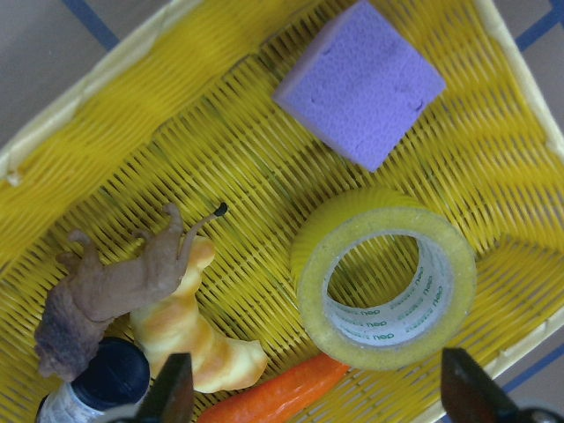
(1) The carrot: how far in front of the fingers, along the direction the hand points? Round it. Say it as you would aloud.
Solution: Twelve centimetres.
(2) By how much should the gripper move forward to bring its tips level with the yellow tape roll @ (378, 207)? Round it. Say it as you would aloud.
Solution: Seven centimetres.
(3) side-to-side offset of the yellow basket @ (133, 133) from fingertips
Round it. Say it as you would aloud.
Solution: Ten centimetres to the left.
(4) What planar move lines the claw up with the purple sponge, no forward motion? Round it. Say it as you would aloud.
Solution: Two centimetres to the right and eleven centimetres up.
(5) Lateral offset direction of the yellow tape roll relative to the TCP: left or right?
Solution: Right.
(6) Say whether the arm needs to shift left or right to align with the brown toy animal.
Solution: Left.
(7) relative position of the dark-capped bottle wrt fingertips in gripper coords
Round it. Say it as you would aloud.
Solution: Twelve centimetres to the left, four centimetres down and seven centimetres forward.
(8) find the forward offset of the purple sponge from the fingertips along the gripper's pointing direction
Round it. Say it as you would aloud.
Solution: Four centimetres.
